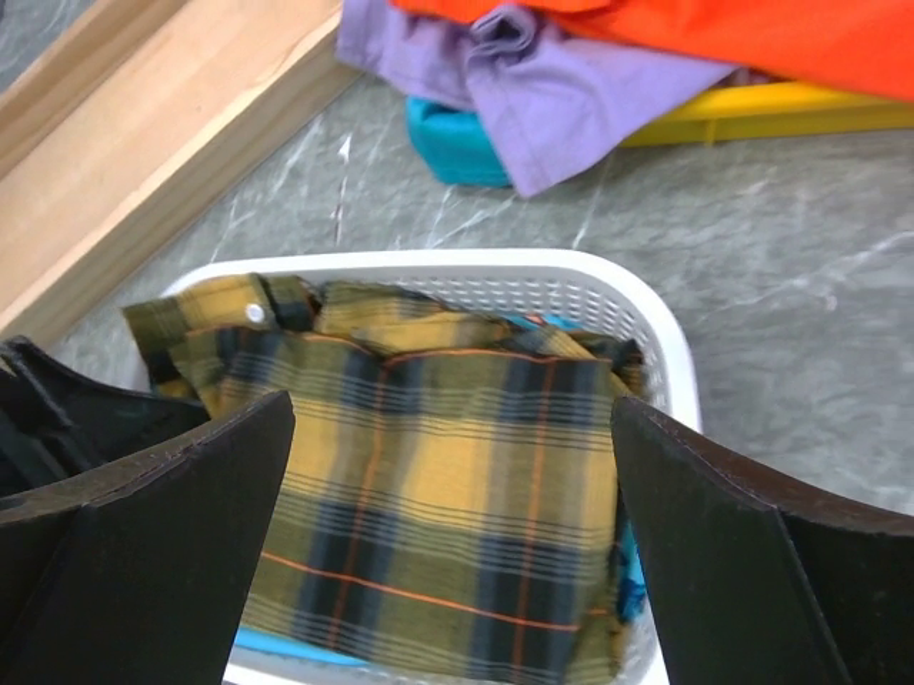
Operator: In image terms, is the orange cloth @ (839, 43) left of the end effector?
Robot: nope
Operator: What is the separation between the fingertips and the teal cloth @ (449, 139)? Measure in cm. A rough figure will do. Just the number.
Robot: 26
Operator: The orange cloth @ (839, 43) — how far ahead of the fingertips along the approach axis? Measure in cm. A rough figure will do. Just the number.
Robot: 21
